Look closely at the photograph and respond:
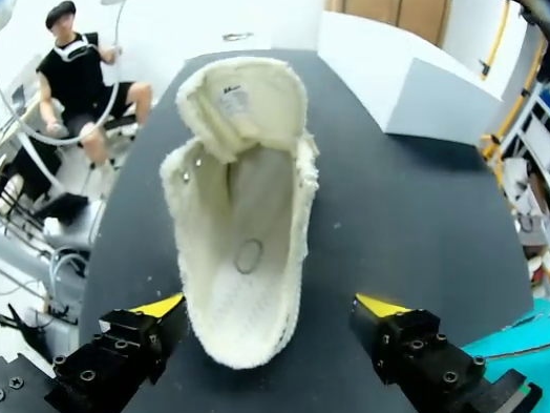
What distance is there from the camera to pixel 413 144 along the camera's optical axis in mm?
307

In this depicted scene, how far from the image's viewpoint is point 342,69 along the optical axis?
1.337ft

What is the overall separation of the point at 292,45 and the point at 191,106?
4.658 ft

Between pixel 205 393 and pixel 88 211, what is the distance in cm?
96.4

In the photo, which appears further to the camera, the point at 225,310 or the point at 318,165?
the point at 318,165

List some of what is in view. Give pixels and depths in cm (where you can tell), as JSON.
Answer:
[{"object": "shoe", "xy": [239, 245], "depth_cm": 19.6}, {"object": "box", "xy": [444, 94]}]

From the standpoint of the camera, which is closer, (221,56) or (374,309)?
(374,309)

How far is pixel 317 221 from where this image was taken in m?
0.22

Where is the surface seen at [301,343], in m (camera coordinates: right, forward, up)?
(0.023, 0.159, -0.113)

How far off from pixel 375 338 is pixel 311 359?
0.338 ft

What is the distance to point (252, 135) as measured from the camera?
18.7 centimetres

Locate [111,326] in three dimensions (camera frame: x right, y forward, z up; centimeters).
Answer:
(-6.1, 5.8, -4.4)

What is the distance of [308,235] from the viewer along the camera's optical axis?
0.705 feet

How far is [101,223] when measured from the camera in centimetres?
21.6

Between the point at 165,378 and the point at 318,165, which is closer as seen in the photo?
the point at 165,378

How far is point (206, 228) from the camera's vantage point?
167 mm

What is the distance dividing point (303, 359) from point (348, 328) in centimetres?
4.8

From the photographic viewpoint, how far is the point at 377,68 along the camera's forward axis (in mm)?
286
